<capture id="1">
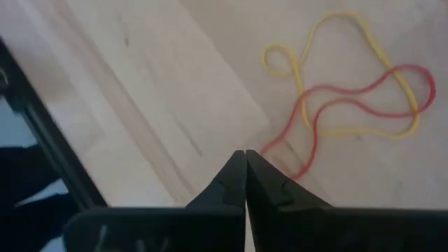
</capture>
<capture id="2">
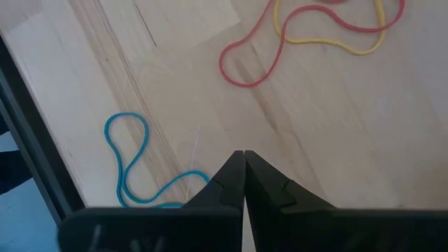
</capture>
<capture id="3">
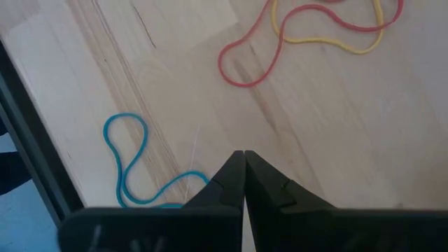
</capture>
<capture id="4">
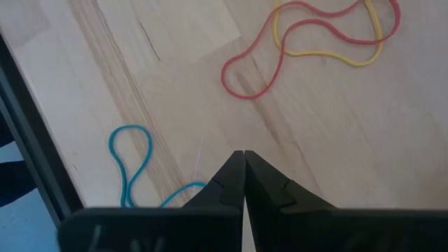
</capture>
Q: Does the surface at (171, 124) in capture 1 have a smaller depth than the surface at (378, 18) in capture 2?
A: Nope
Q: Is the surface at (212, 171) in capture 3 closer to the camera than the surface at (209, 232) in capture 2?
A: Nope
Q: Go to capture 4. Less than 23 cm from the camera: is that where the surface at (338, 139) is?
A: Yep
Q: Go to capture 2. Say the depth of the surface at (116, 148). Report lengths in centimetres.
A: 18.7 cm
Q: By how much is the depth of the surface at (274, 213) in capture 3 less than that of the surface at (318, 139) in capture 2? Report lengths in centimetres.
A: 10.5 cm
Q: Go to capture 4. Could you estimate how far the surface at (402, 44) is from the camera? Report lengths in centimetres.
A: 16.2 cm
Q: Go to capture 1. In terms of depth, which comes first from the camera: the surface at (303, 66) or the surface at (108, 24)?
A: The surface at (303, 66)
